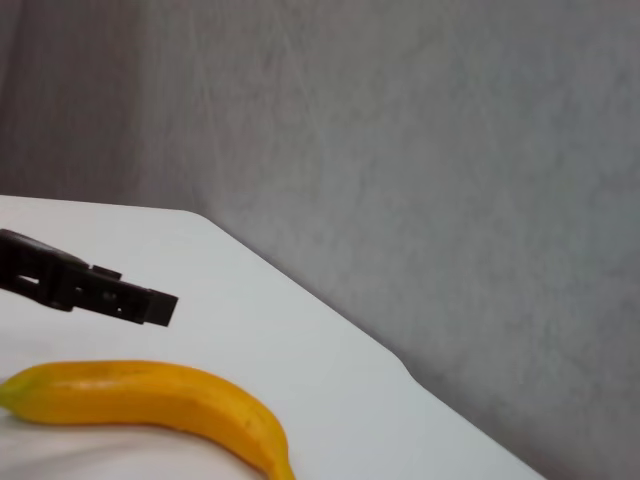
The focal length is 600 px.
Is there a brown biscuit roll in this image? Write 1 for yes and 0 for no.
0
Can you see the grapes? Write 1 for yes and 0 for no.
0
How far is the banana @ <151, 401> from where the picture was taken? Tell me briefly.
Looks like 16 inches.
